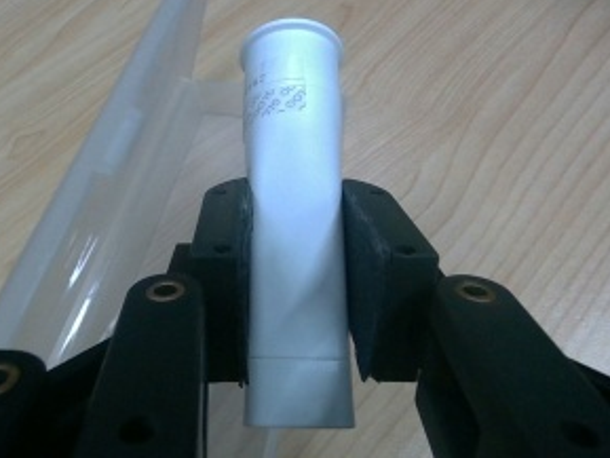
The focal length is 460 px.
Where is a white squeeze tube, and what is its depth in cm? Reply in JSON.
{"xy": [290, 89], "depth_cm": 10.9}
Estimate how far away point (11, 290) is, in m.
0.089
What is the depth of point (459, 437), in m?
0.064
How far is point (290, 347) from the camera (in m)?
0.088
